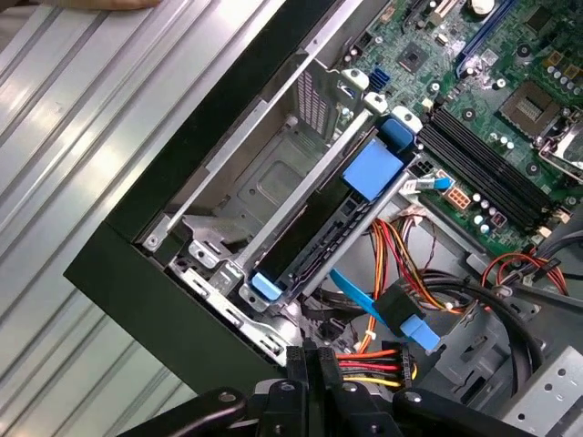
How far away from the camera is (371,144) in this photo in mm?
185

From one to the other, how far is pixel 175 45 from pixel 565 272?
43.0 cm

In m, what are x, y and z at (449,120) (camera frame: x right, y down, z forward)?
(0.140, -0.091, 0.318)

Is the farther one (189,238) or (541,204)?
(541,204)

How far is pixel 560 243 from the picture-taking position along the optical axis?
0.310m

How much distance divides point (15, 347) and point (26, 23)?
329mm

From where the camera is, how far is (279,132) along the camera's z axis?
13.48 inches

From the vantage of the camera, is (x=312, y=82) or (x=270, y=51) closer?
(x=270, y=51)

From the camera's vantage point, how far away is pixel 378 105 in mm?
185

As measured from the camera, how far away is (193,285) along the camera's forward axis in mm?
180

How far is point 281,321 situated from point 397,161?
0.112 metres

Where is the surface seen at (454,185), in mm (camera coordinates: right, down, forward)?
(144, -34, 318)

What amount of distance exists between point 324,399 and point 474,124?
296 millimetres

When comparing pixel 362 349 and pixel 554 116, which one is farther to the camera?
pixel 554 116

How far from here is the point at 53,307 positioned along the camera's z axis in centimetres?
36.2

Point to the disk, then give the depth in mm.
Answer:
(332, 224), 193 mm

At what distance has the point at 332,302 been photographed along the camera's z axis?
0.898 ft

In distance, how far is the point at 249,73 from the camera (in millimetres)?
174
